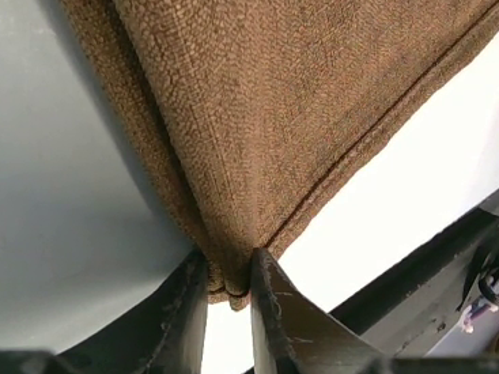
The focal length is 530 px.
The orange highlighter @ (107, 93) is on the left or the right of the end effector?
I can't find the orange highlighter in this picture.
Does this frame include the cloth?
yes
